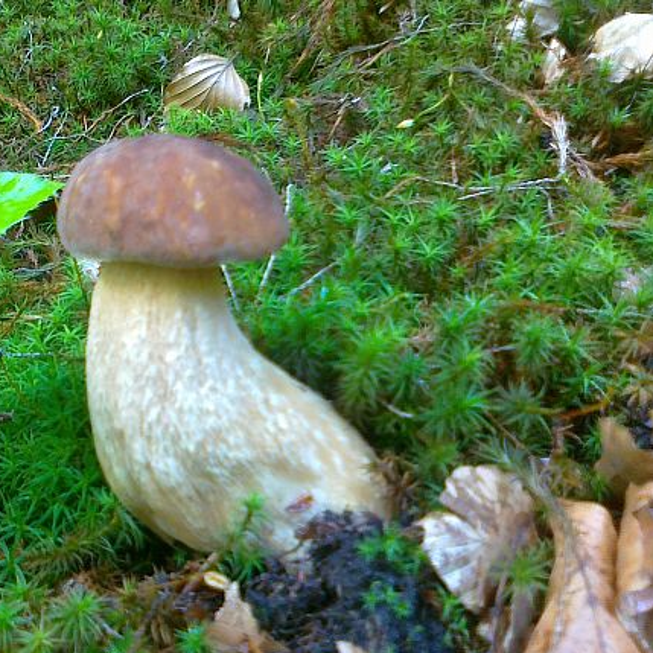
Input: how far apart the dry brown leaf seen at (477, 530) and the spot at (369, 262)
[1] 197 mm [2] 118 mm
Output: 2
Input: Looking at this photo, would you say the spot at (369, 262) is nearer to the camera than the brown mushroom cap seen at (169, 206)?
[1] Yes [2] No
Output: 2
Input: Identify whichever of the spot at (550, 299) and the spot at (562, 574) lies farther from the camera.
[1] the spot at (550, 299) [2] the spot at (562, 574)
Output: 1
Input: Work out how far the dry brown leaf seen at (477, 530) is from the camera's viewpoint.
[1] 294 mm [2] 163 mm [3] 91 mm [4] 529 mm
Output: 1
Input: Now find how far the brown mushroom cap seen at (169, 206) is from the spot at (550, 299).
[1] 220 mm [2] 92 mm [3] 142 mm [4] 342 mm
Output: 3
